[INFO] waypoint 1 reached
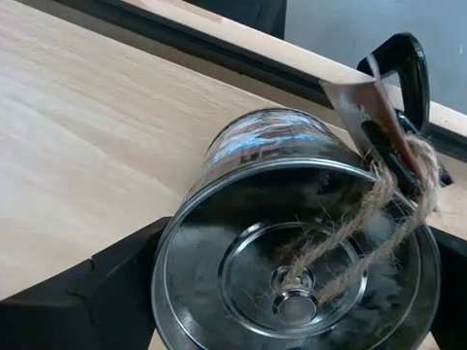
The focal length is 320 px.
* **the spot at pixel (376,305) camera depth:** 84 mm
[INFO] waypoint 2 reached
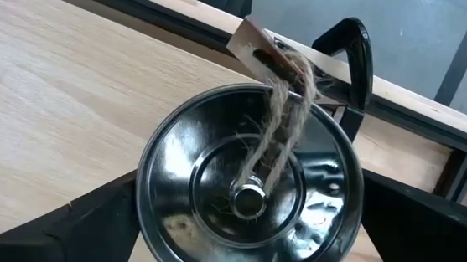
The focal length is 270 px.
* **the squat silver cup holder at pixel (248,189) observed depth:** 86 mm
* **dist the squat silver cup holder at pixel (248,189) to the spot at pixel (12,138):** 178 mm
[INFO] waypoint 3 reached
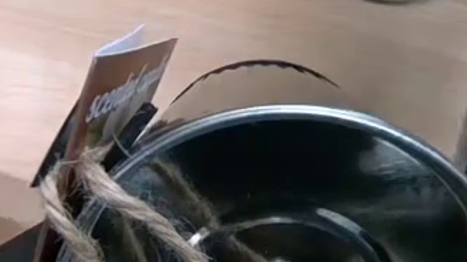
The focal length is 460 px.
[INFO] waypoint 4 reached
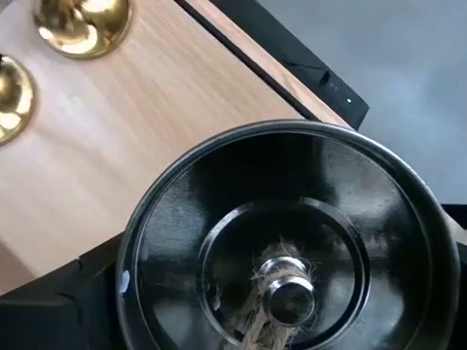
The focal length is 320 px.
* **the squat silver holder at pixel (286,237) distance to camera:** 73 mm
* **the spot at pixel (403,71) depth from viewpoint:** 1216 mm
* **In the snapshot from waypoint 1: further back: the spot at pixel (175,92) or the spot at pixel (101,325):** the spot at pixel (175,92)
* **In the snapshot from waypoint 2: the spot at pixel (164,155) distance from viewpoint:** 89 mm
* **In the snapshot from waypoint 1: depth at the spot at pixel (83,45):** 178 mm
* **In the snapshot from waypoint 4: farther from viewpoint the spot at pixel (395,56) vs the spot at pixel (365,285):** the spot at pixel (395,56)
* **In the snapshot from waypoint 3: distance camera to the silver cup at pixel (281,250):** 78 mm
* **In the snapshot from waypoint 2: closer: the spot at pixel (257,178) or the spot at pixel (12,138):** the spot at pixel (257,178)
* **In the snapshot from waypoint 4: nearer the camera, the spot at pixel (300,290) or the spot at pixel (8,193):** the spot at pixel (300,290)
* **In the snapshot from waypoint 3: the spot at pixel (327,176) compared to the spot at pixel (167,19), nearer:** the spot at pixel (327,176)
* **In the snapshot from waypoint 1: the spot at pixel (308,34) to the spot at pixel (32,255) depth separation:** 888 mm
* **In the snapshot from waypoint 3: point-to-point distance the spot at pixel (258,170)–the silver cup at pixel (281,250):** 14 mm
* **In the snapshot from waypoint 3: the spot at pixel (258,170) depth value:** 76 mm
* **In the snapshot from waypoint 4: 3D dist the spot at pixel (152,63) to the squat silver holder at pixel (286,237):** 189 mm
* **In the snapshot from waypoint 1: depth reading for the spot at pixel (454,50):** 1052 mm
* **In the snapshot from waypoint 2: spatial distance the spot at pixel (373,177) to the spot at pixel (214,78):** 113 mm
